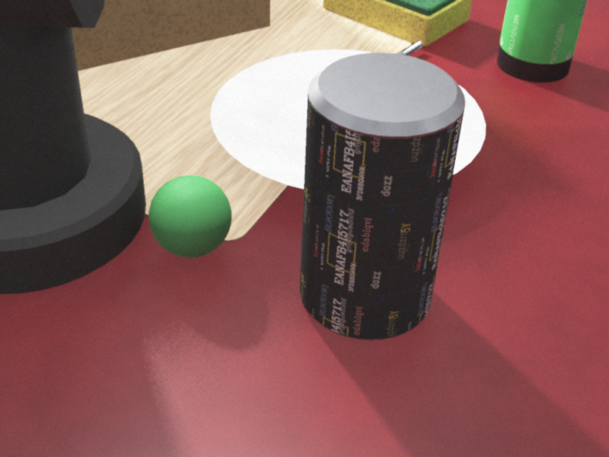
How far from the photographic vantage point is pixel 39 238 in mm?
409

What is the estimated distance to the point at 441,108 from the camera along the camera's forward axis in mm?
345

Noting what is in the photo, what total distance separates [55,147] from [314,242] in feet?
0.446

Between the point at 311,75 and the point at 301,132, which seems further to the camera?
the point at 311,75

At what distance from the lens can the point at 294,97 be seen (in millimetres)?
574

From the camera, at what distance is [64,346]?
0.402m

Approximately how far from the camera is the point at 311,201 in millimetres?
378

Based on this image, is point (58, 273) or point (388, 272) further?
point (58, 273)

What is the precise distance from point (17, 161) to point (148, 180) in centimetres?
10.7

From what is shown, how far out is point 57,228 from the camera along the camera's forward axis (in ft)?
1.353

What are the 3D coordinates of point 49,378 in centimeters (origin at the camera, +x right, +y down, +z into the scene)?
(-11.5, 6.7, 38.7)

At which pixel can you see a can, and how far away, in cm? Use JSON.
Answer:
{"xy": [376, 191], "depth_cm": 35.2}

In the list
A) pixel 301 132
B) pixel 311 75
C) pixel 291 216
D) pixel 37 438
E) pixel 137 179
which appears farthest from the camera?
pixel 311 75

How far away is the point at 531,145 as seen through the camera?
0.550m

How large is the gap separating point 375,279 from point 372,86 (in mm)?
86

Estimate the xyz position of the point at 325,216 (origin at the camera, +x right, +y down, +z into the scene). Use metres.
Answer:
(0.009, -0.005, 0.373)

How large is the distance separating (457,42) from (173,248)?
329mm

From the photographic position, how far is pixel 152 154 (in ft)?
1.724
